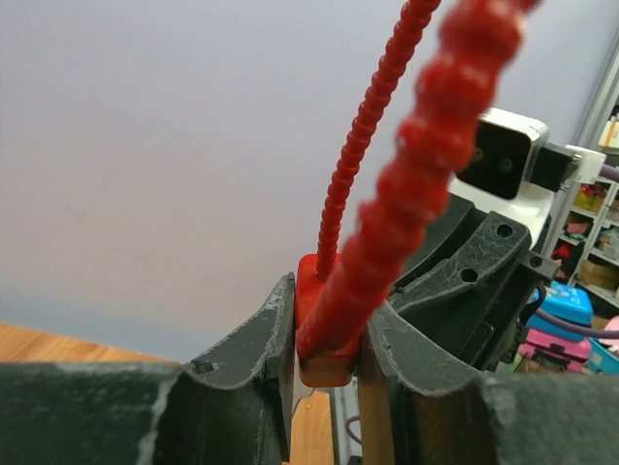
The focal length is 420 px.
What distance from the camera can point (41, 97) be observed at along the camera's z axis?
2.300 feet

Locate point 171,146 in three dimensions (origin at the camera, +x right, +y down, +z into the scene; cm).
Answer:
(-23.1, -14.4, 72.0)

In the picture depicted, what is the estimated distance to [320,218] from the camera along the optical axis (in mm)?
749

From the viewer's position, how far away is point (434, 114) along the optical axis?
5.4 cm

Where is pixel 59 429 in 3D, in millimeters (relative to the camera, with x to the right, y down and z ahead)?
(-19, 15, 32)

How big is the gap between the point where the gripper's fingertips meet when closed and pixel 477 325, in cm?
9.5

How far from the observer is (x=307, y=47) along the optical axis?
676mm

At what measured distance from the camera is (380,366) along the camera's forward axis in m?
0.081

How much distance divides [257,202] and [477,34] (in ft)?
2.299

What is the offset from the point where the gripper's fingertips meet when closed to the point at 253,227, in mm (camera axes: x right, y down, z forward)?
(-105, -28, 604)

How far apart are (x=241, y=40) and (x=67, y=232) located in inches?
17.73

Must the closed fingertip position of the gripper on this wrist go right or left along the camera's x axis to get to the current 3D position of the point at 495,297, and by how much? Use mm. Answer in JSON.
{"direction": "right", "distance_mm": 87}

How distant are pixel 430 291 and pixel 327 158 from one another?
0.558m

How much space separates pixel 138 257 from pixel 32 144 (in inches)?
9.86

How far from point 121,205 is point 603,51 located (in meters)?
0.855

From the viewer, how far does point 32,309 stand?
79.5 centimetres

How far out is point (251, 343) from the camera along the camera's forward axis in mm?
89

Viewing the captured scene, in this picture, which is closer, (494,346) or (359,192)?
(494,346)

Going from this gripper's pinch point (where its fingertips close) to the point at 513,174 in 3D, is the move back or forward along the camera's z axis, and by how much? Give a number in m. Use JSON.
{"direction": "forward", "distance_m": 0.076}

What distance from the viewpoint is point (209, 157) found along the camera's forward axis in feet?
2.373

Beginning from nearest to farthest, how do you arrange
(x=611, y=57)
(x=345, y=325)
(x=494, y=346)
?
(x=345, y=325) < (x=494, y=346) < (x=611, y=57)

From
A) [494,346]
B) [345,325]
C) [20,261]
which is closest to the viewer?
[345,325]

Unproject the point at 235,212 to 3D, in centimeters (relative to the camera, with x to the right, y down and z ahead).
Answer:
(-12.9, -3.5, 74.7)

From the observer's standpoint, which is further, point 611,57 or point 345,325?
point 611,57

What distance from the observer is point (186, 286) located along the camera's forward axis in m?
0.781

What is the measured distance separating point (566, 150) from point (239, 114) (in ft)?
1.875
